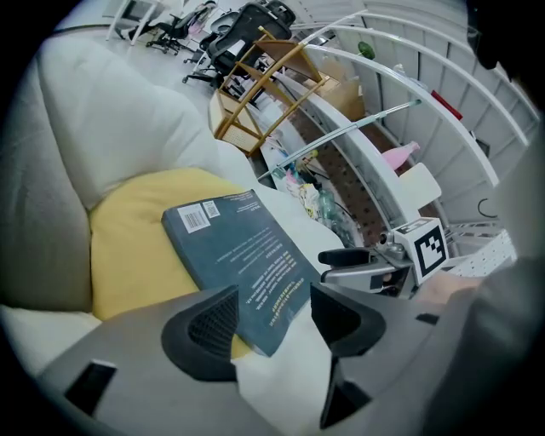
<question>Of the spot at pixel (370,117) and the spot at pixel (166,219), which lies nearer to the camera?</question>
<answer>the spot at pixel (166,219)</answer>
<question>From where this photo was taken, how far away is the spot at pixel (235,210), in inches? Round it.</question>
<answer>9 inches</answer>
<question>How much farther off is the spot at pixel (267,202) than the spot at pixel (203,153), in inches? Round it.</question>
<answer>6 inches</answer>
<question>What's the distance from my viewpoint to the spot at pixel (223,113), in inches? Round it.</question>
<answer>22 inches</answer>
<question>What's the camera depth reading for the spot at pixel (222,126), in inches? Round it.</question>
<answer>22 inches</answer>
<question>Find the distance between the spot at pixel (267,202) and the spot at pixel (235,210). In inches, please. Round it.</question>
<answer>8 inches</answer>
